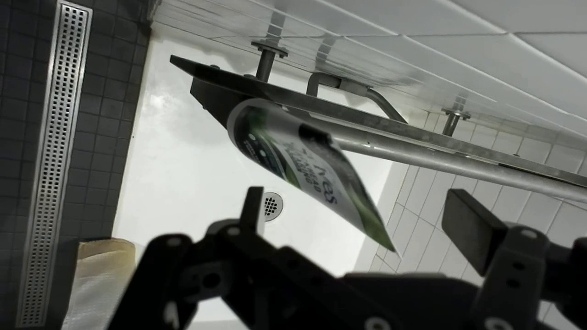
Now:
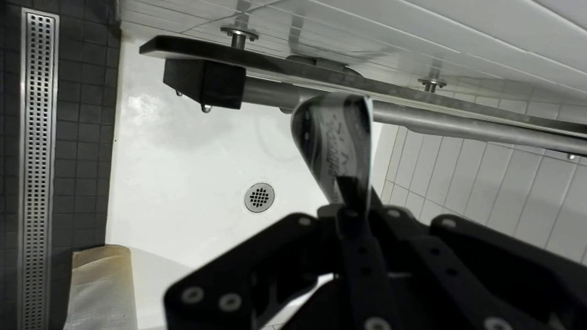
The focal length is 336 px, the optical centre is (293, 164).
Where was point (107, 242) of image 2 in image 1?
[113, 235]
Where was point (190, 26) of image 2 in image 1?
[221, 36]
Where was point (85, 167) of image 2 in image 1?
[100, 160]
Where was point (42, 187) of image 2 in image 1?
[57, 175]
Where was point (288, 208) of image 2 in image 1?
[293, 222]
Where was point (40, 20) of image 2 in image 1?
[74, 12]
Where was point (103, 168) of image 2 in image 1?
[118, 163]
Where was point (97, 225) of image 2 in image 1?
[106, 217]
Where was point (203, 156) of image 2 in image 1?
[217, 160]
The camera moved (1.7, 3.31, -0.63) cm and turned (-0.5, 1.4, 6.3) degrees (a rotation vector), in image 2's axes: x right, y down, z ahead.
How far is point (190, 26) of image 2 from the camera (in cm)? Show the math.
Same point in image 1: (221, 36)
Lens distortion: small
Corrected for the turn = (221, 36) rotated by (0.5, -1.4, -6.3) degrees = (198, 41)
Parallax in y = 41 - 26 = 15 px
Pixels from centre = 41 - 164 = -123 px
Depth = (focal length × move down - pixels from centre × move ahead) / parallax = (336 × 3.31 - (-123) × (-0.63)) / 15 = (1112.16 - 77.49) / 15 = 1034.67 / 15 = 69.0 cm
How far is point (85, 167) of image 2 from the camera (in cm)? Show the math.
Same point in image 1: (100, 160)
Lens distortion: small
Corrected for the turn = (100, 160) rotated by (0.5, -1.4, -6.3) degrees = (90, 179)
Parallax in y = 179 - 167 = 12 px
Pixels from centre = 179 - 164 = 15 px
Depth = (focal length × move down - pixels from centre × move ahead) / parallax = (336 × 3.31 - 15 × (-0.63)) / 12 = (1112.16 - (-9.45)) / 12 = 1121.61 / 12 = 93.5 cm
